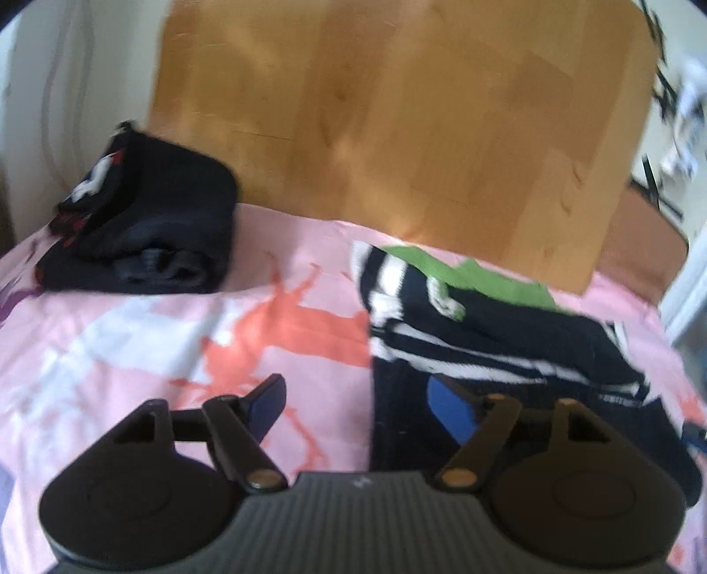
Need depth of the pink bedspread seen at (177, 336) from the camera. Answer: I'd say 8.0 in.
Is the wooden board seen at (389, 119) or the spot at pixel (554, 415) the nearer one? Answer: The spot at pixel (554, 415) is in front.
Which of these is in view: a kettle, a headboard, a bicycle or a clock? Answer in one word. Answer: headboard
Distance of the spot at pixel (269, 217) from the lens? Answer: It's 15.8 in away.
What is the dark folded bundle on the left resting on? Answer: the pink patterned bedding
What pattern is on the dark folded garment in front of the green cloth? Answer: white stripes
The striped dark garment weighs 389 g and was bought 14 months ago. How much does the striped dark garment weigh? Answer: 389 g
